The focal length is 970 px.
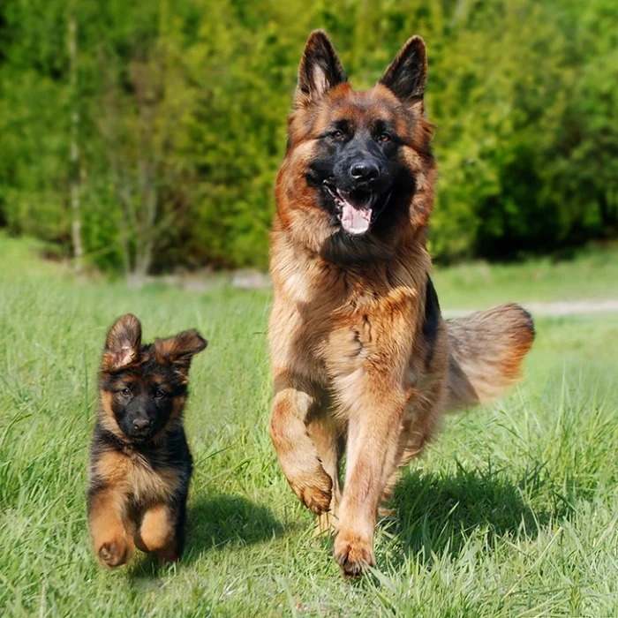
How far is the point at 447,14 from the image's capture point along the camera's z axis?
25969 mm

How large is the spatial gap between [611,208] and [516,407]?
92.7 feet

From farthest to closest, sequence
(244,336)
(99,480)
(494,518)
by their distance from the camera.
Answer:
(244,336) → (494,518) → (99,480)

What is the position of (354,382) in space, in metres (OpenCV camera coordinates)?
(0.24, 0.38, 5.06)

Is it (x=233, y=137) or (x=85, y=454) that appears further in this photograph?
(x=233, y=137)

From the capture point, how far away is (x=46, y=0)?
26234mm

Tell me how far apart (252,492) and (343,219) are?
5.80 feet

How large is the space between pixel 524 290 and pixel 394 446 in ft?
73.6

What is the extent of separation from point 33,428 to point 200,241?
70.8ft

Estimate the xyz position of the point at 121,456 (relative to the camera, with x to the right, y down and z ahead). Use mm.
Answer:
(-955, 753, 4941)

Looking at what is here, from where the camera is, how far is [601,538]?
510 centimetres

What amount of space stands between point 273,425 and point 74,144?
2204 cm

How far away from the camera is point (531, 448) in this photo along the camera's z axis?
647 centimetres

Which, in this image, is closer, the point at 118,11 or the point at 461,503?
the point at 461,503

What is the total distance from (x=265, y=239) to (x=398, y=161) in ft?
65.7

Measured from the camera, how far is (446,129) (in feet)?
69.8

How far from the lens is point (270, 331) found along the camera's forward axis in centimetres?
537

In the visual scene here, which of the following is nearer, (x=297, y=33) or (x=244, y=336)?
(x=244, y=336)

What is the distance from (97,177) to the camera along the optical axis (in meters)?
25.5

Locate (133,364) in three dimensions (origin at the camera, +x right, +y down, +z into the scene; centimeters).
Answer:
(-93, 29, 513)

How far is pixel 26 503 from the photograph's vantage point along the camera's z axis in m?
4.73

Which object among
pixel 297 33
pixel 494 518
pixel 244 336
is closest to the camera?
pixel 494 518

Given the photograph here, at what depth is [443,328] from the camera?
584cm
